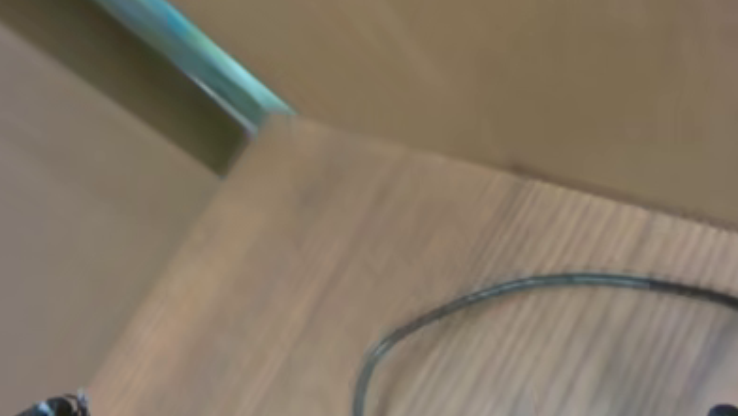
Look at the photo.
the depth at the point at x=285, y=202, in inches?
16.1
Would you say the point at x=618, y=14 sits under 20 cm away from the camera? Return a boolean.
True
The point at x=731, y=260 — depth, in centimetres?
22.2
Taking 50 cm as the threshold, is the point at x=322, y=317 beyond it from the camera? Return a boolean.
False
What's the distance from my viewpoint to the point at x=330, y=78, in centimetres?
33.8
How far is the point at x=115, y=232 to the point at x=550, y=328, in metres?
0.315
